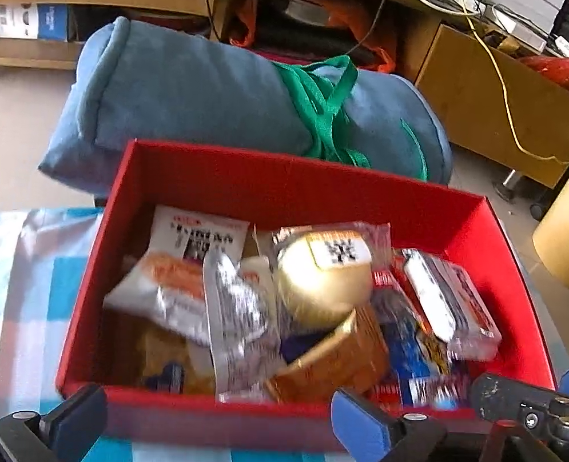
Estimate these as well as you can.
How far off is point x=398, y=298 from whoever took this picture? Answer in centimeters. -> About 24.7cm from the camera.
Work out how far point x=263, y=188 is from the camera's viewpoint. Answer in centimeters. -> 30.9cm or so.
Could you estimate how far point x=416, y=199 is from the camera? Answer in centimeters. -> Estimated at 32.2cm.
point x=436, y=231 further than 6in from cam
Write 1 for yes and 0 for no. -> 1
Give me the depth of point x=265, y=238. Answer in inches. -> Approximately 11.9in.
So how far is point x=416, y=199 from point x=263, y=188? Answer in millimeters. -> About 117mm apart.
